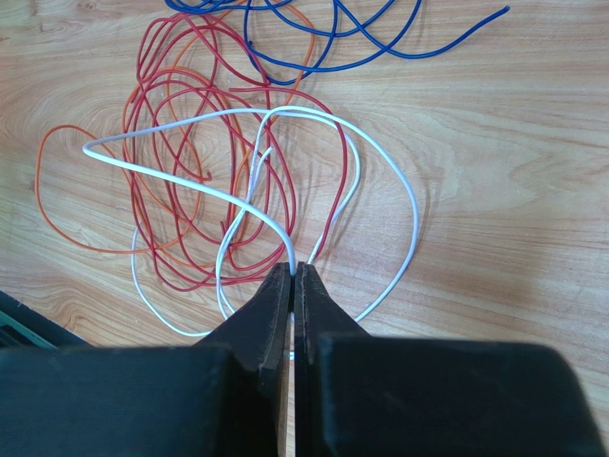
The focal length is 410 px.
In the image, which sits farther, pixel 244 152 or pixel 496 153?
pixel 244 152

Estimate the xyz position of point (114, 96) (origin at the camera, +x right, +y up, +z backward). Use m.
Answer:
(-0.144, 0.100, -0.303)

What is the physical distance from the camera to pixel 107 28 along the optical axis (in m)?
0.305

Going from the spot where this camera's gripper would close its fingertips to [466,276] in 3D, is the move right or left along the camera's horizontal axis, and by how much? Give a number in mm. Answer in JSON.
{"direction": "right", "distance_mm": 76}

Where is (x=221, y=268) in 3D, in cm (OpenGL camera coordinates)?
(-5.2, -2.5, -25.3)

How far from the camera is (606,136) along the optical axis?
0.155 metres

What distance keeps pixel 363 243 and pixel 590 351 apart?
0.101 meters

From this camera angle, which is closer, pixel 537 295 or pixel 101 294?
pixel 537 295

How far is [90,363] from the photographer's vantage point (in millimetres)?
33

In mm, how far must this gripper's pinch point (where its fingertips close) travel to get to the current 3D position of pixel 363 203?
72

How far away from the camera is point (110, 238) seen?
31.1 centimetres

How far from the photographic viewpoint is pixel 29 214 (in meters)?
0.374

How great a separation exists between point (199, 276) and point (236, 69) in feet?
0.430

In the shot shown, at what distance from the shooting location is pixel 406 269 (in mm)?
195

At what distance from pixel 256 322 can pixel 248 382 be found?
0.146 ft

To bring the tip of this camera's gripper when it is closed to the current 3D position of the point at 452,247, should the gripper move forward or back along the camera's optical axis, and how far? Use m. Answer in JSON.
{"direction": "forward", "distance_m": 0.035}

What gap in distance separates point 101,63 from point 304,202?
213 mm

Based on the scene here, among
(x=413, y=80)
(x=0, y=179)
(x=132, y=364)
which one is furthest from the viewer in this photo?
(x=0, y=179)

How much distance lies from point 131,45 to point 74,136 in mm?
96

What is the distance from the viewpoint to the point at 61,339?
0.359 meters

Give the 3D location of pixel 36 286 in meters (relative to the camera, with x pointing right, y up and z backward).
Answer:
(-0.250, -0.054, -0.372)

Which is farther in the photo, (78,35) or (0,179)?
(0,179)

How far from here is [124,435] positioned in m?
0.030

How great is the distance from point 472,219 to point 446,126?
43mm

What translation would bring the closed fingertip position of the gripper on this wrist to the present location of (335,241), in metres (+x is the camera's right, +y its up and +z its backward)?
(0.021, 0.010, -0.064)

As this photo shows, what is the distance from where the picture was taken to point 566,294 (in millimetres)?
163

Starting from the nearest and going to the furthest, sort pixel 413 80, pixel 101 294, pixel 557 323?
pixel 557 323 < pixel 413 80 < pixel 101 294
